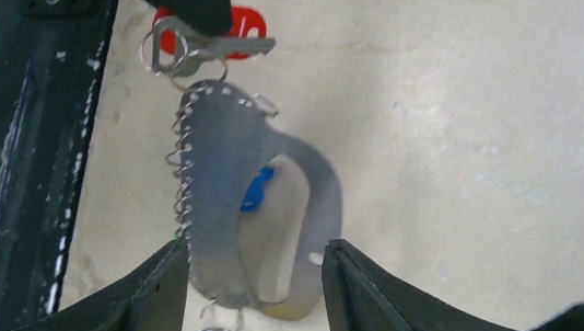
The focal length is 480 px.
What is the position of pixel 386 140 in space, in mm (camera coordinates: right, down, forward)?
(54, -14, 278)

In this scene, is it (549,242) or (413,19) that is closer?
(549,242)

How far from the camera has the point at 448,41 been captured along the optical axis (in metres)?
0.281

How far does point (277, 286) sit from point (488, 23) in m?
0.195

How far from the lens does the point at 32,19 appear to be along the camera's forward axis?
0.362 m

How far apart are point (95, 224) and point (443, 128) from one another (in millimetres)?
231

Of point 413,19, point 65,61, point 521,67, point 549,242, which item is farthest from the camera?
point 65,61

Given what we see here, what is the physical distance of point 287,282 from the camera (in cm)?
27.6

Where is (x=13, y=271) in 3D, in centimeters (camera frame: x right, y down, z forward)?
(-19.4, 7.4, 32.0)

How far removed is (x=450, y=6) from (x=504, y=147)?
0.091 meters

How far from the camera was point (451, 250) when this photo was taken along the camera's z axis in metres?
0.258

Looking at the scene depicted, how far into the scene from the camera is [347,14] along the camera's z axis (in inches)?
11.86

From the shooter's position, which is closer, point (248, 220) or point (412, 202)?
point (412, 202)

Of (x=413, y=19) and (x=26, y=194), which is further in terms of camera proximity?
(x=26, y=194)

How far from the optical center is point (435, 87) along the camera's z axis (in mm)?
278

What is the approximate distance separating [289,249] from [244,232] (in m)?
0.030

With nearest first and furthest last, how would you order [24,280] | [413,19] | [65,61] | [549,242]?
[549,242]
[413,19]
[24,280]
[65,61]

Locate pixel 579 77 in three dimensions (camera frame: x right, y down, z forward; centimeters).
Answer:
(15.3, -4.7, 25.9)

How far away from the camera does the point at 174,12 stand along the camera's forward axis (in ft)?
0.548

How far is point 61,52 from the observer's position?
13.82 inches

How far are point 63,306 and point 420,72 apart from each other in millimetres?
272

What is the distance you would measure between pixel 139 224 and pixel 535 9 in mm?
272

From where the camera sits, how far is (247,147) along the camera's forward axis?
0.659 ft
